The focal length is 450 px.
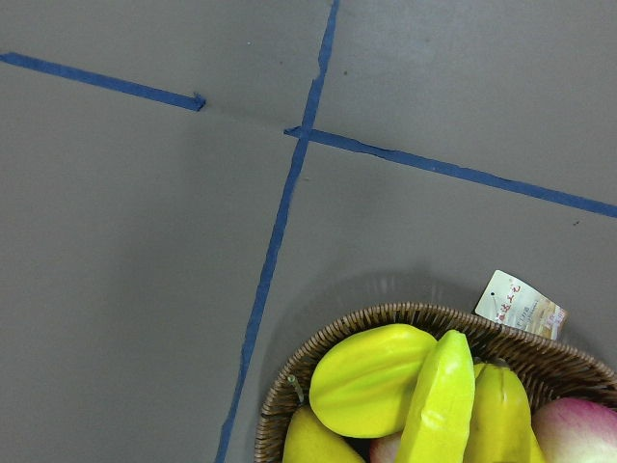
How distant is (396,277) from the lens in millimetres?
373

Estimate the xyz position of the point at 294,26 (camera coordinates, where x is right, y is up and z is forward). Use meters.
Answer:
(-0.013, 0.169, 0.371)

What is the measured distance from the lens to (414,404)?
0.28 meters

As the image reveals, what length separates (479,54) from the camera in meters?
0.37

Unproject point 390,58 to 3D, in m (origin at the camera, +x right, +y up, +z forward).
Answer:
(0.068, 0.143, 0.372)

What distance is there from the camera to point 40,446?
373 millimetres

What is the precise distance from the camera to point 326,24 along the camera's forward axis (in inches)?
14.62

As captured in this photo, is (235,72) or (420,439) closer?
(420,439)

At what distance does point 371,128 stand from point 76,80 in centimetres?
24.9

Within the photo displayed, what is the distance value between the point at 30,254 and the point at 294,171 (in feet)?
0.76

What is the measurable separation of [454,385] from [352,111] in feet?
0.74

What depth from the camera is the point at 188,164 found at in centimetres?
37.1

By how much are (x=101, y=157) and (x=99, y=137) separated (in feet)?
0.06

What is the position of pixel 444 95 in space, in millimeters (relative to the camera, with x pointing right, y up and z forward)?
(113, 113, 372)

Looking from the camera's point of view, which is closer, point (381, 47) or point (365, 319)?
point (365, 319)

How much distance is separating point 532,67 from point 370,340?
0.27 meters

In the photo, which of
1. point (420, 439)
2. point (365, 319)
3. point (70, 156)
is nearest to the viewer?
point (420, 439)

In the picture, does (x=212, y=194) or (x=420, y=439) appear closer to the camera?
(x=420, y=439)

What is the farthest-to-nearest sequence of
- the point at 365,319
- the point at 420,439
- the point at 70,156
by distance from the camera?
the point at 70,156 > the point at 365,319 > the point at 420,439

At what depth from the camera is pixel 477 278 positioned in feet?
1.23

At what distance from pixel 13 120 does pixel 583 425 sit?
1.627ft

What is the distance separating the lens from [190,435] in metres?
0.37

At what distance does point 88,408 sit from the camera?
14.68 inches
